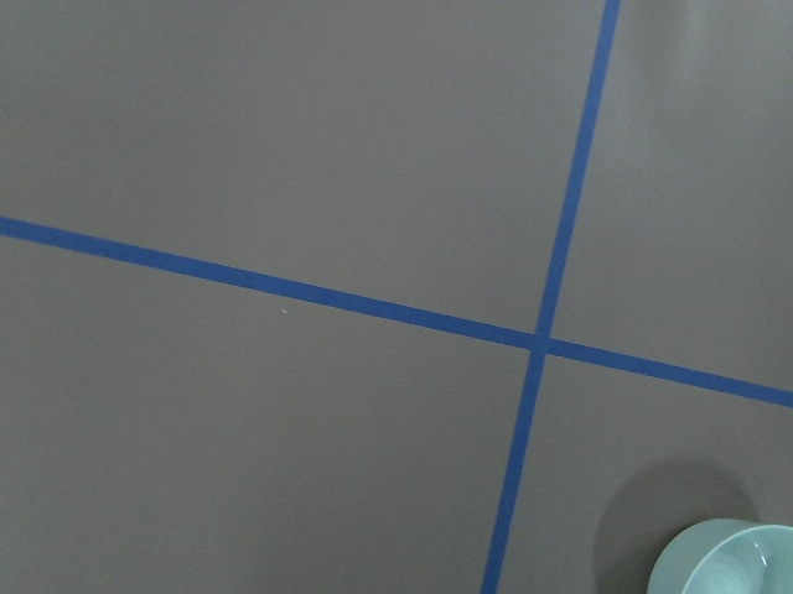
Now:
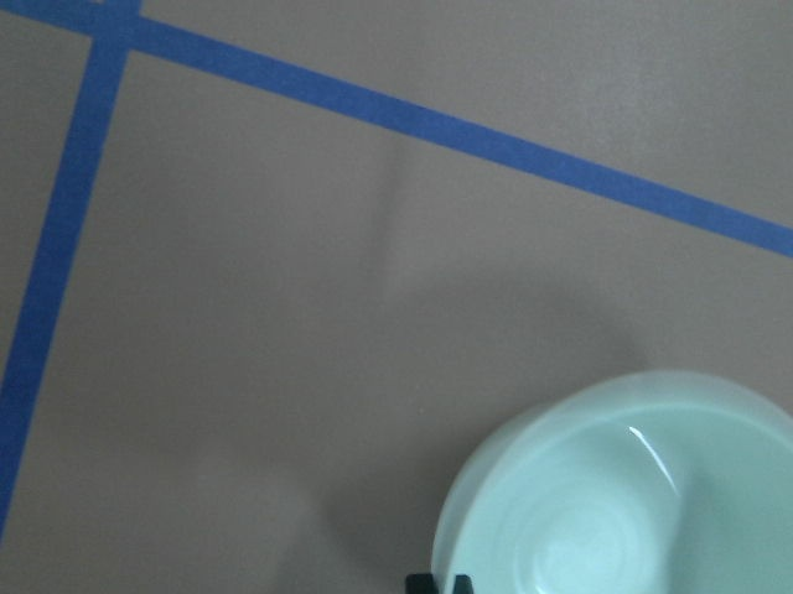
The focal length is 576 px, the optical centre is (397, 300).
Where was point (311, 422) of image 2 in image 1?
[633, 525]
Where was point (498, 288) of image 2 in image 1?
[715, 452]
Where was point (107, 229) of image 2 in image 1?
[542, 440]
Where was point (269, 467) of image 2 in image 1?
[615, 548]
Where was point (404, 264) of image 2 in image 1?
[671, 444]
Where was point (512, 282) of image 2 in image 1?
[722, 448]
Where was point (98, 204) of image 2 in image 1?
[538, 428]
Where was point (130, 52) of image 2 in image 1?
[546, 355]
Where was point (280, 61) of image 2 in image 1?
[612, 353]
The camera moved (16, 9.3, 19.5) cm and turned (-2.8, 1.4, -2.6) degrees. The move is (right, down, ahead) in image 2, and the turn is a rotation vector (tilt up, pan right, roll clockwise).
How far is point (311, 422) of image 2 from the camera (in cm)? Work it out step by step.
Same point in image 1: (633, 525)
Lens distortion: small
With the camera's turn undone = (633, 525) rotated by (2.8, -1.4, 2.6) degrees = (603, 501)
Parallax in x = 603 - 311 = 292 px
Pixels from centre = 603 - 397 = 206 px
Depth = (focal length * move right - pixels from centre * move ahead) / parallax = (576 * 16 - 206 * 19.5) / 292 = (9216 - 4017) / 292 = 5199 / 292 = 17.8 cm
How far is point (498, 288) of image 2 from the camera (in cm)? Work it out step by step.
Same point in image 1: (715, 452)
Lens distortion: small
With the camera's turn undone = (715, 452) rotated by (2.8, -1.4, 2.6) degrees = (687, 434)
Parallax in x = 687 - 498 = 189 px
Pixels from centre = 687 - 397 = 290 px
Depth = (focal length * move right - pixels from centre * move ahead) / parallax = (576 * 16 - 290 * 19.5) / 189 = (9216 - 5655) / 189 = 3561 / 189 = 18.8 cm
